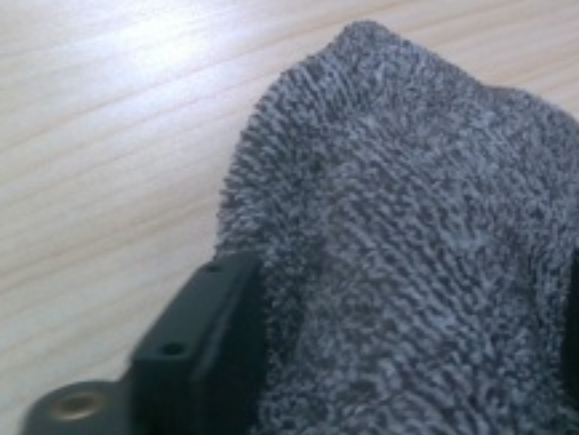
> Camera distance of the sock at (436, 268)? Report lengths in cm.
Approx. 8 cm.
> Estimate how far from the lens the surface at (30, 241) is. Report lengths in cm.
Approx. 14 cm.
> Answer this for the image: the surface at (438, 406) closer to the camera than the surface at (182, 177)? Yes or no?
Yes.
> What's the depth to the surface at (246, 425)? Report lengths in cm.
Approx. 8 cm.
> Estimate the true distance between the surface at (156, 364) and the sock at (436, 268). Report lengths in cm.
Approx. 4 cm.
